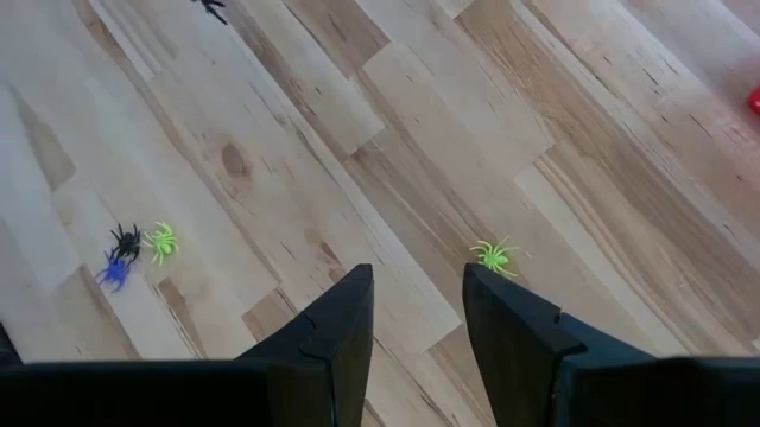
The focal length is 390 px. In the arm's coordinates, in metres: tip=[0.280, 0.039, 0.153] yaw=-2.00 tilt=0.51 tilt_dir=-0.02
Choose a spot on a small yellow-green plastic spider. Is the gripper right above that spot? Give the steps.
Small yellow-green plastic spider: at (162, 239)
Spot straight below the gripper: (452, 264)
Error right in the image ≈ -0.230 m
Error up in the image ≈ 0.019 m
Image right, in the arm's axes = (cos(yaw), sin(yaw)) = (cos(-2.00), sin(-2.00)) = (-0.416, -0.909)
Image up, in the arm's axes = (-sin(yaw), cos(yaw)) = (0.909, -0.416)
Move = error right * image right + error up * image up = -0.230 * (-0.416, -0.909) + 0.019 * (0.909, -0.416) = (0.113, 0.201) m
Goal = tip + move = (0.280, 0.039) + (0.113, 0.201) = (0.393, 0.240) m
Distance to move = sqrt(0.113^2 + 0.201^2) = 0.231 m
Lined up (within 0.02 m)? 0.231 >= 0.02, so no
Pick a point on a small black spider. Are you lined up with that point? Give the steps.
Small black spider: at (127, 247)
Spot straight below the gripper: (452, 264)
Error right in the image ≈ -0.262 m
Error up in the image ≈ 0.012 m
Image right, in the arm's axes = (cos(yaw), sin(yaw)) = (cos(-2.00), sin(-2.00)) = (-0.416, -0.909)
Image up, in the arm's axes = (-sin(yaw), cos(yaw)) = (0.909, -0.416)
Move = error right * image right + error up * image up = -0.262 * (-0.416, -0.909) + 0.012 * (0.909, -0.416) = (0.120, 0.233) m
Goal = tip + move = (0.280, 0.039) + (0.120, 0.233) = (0.400, 0.272) m
Distance to move = sqrt(0.120^2 + 0.233^2) = 0.262 m
Lined up (within 0.02 m)? 0.262 >= 0.02, so no
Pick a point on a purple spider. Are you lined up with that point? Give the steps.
Purple spider: at (114, 273)
Spot straight below the gripper: (452, 264)
Error right in the image ≈ -0.274 m
Error up in the image ≈ -0.010 m
Image right, in the arm's axes = (cos(yaw), sin(yaw)) = (cos(-2.00), sin(-2.00)) = (-0.416, -0.909)
Image up, in the arm's axes = (-sin(yaw), cos(yaw)) = (0.909, -0.416)
Move = error right * image right + error up * image up = -0.274 * (-0.416, -0.909) + (-0.010) * (0.909, -0.416) = (0.105, 0.253) m
Goal = tip + move = (0.280, 0.039) + (0.105, 0.253) = (0.385, 0.292) m
Distance to move = sqrt(0.105^2 + 0.253^2) = 0.274 m
Lined up (within 0.02 m)? 0.274 >= 0.02, so no
